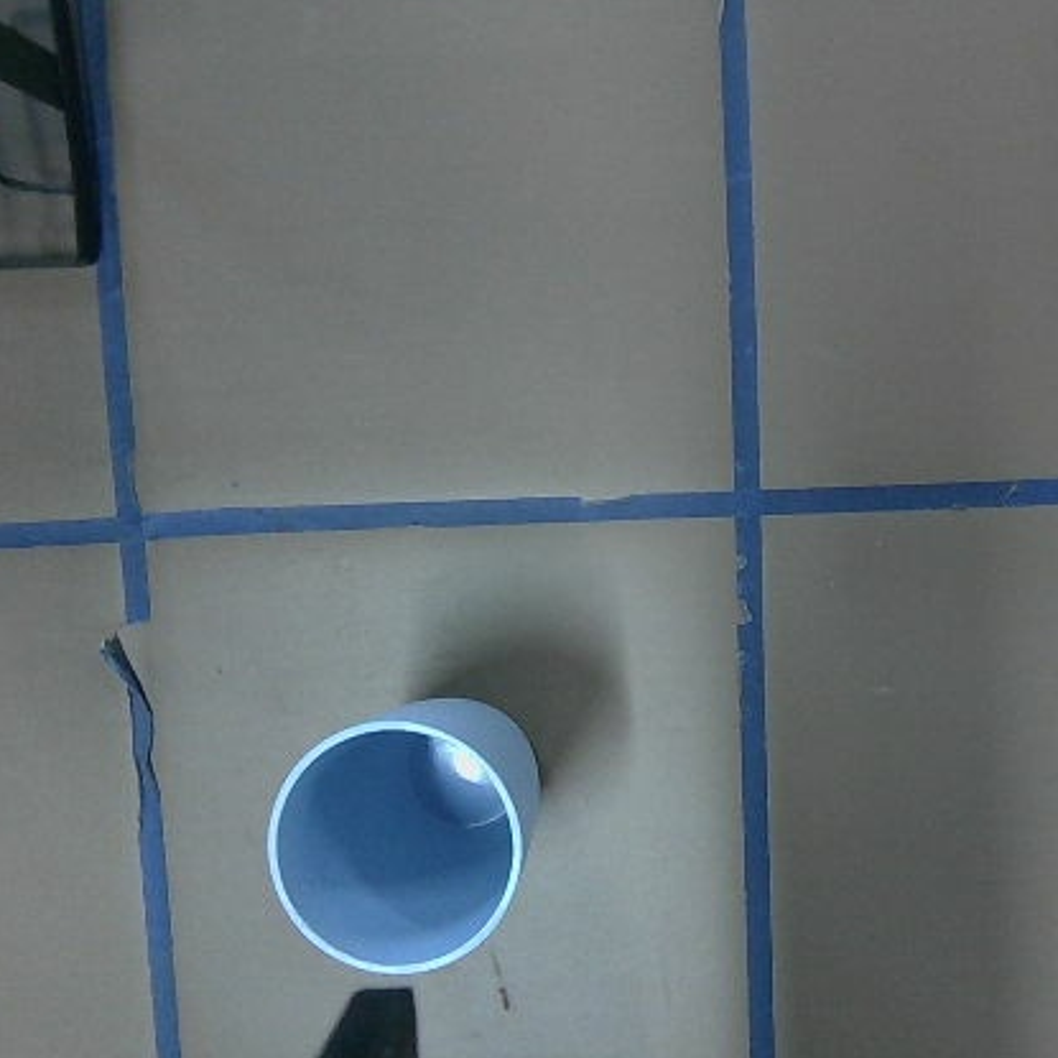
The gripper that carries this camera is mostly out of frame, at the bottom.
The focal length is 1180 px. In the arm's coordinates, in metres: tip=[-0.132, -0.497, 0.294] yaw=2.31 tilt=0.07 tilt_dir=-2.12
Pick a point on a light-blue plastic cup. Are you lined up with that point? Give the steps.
Light-blue plastic cup: at (401, 824)
Where the gripper would land: (731, 704)
Error right in the image: about -0.127 m
Error up in the image: about -0.041 m
Image right, in the arm's axes = (cos(yaw), sin(yaw)) = (cos(2.31), sin(2.31)) = (-0.674, 0.739)
Image up, in the arm's axes = (-sin(yaw), cos(yaw)) = (-0.739, -0.674)
Move = error right * image right + error up * image up = -0.127 * (-0.674, 0.739) + (-0.041) * (-0.739, -0.674) = (0.116, -0.066) m
Goal = tip + move = (-0.132, -0.497) + (0.116, -0.066) = (-0.016, -0.563) m
Length of the move = sqrt(0.116^2 + (-0.066)^2) = 0.133 m
Lined up (within 0.02 m)? 0.133 >= 0.02, so no
